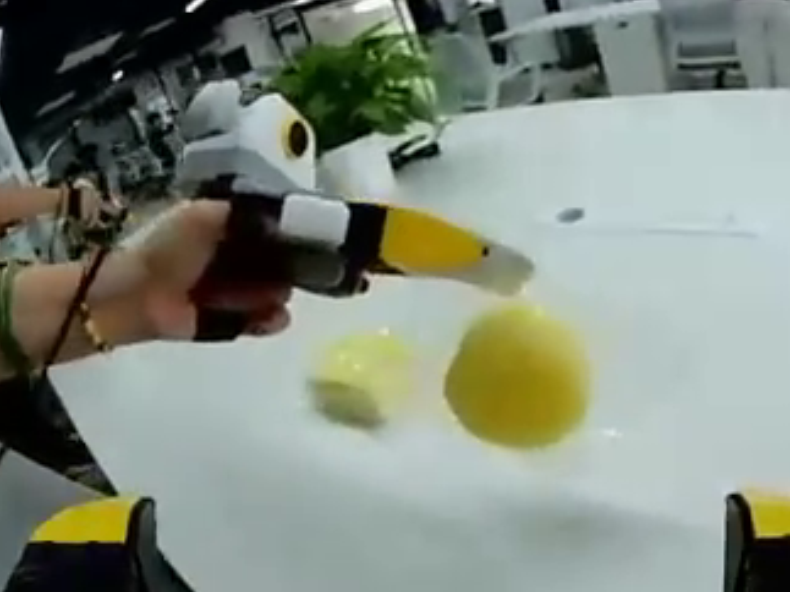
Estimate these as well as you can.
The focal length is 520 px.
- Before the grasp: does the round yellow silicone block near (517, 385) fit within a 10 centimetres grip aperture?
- yes
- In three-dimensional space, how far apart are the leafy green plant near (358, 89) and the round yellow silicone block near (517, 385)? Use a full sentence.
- The estimated distance from the round yellow silicone block near (517, 385) to the leafy green plant near (358, 89) is 74.3 centimetres.
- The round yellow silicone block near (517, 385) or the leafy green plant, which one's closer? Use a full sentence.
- Between the leafy green plant and the round yellow silicone block near (517, 385), the lens is nearest to the round yellow silicone block.
